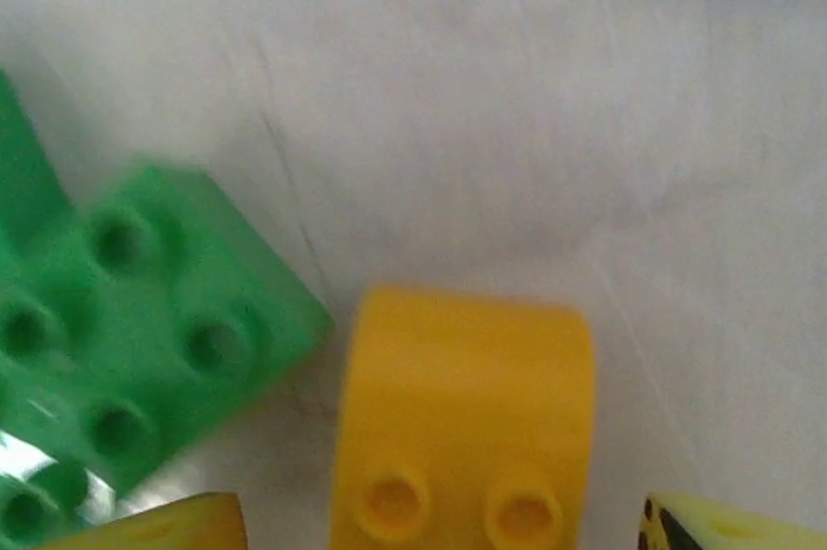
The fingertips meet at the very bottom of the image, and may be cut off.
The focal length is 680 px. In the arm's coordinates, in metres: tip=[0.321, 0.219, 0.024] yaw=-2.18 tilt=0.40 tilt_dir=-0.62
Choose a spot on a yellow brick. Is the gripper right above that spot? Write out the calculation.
Yellow brick: at (465, 495)
Where the gripper would land: (441, 528)
Offset right in the picture ≈ 0.003 m
Offset up in the picture ≈ 0.008 m
Picture right, in the arm's axes = (cos(yaw), sin(yaw)) = (cos(-2.18), sin(-2.18)) = (-0.572, -0.820)
Picture up, in the arm's axes = (-sin(yaw), cos(yaw)) = (0.820, -0.572)
Move = offset right × picture right + offset up × picture up = 0.003 × (-0.572, -0.820) + 0.008 × (0.820, -0.572) = (0.005, -0.007) m
New position = tip + move = (0.321, 0.219) + (0.005, -0.007) = (0.326, 0.212) m
Length of the move = √(0.005² + (-0.007)²) = 0.009 m
Lined up (within 0.02 m)? 0.009 < 0.02, so yes
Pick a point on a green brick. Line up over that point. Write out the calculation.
Green brick: at (112, 341)
Where the gripper would land: (441, 528)
Offset right in the picture ≈ -0.040 m
Offset up in the picture ≈ 0.028 m
Picture right, in the arm's axes = (cos(yaw), sin(yaw)) = (cos(-2.18), sin(-2.18)) = (-0.572, -0.820)
Picture up, in the arm's axes = (-sin(yaw), cos(yaw)) = (0.820, -0.572)
Move = offset right × picture right + offset up × picture up = -0.040 × (-0.572, -0.820) + 0.028 × (0.820, -0.572) = (0.046, 0.017) m
New position = tip + move = (0.321, 0.219) + (0.046, 0.017) = (0.367, 0.236) m
Length of the move = √(0.046² + 0.017²) = 0.049 m
Lined up already (within 0.02 m)? 0.049 ≥ 0.02, so no
